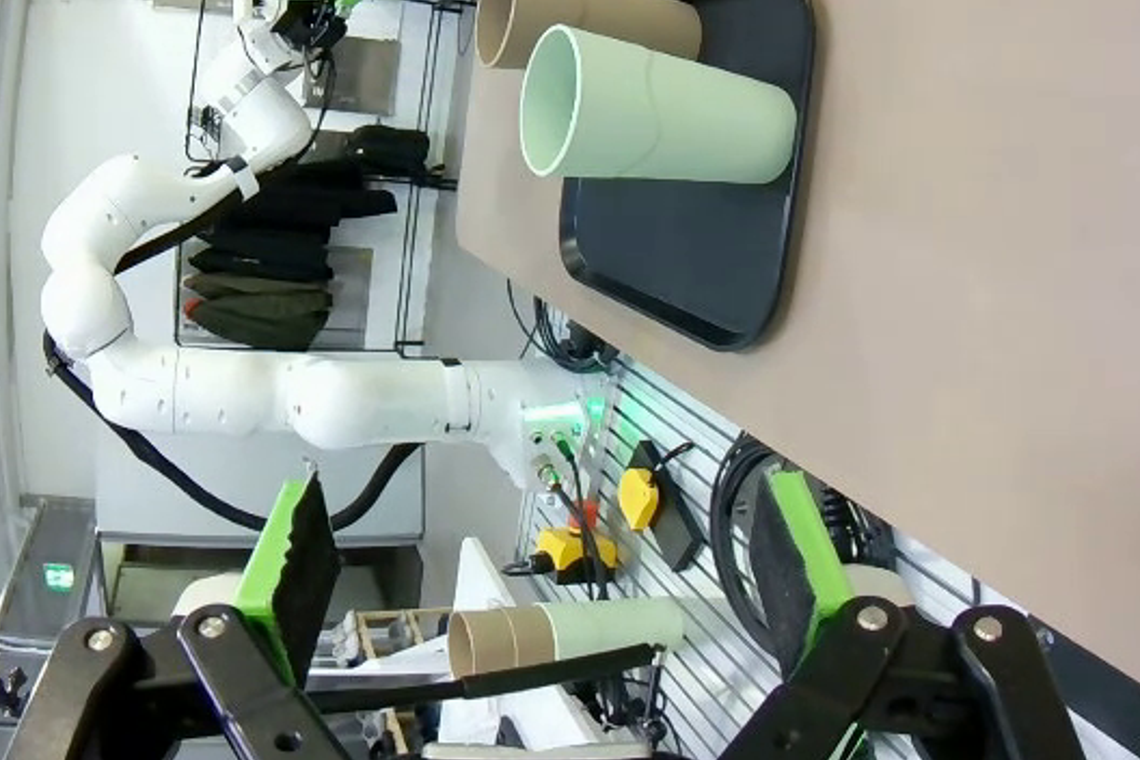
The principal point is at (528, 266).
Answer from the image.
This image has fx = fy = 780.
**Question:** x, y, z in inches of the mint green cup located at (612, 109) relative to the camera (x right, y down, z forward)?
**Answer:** (1.7, -3.4, 16.1)

